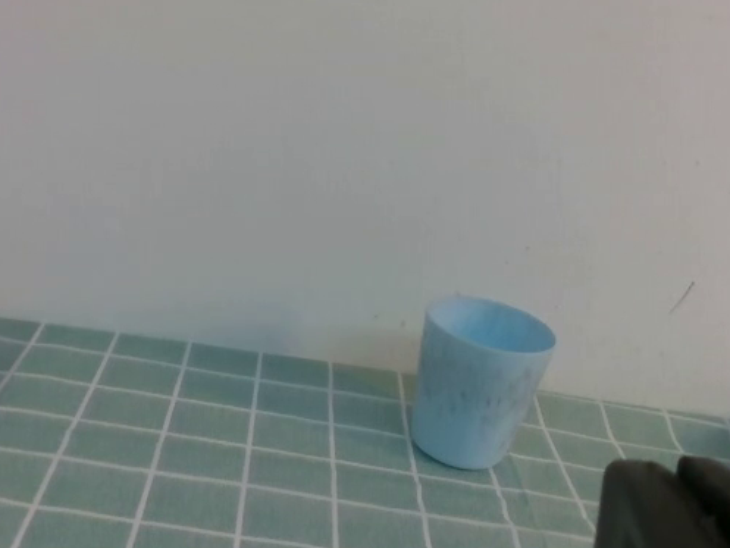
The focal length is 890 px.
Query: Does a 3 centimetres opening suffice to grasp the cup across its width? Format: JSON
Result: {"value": false}
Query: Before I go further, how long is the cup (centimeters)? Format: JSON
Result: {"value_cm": 11}
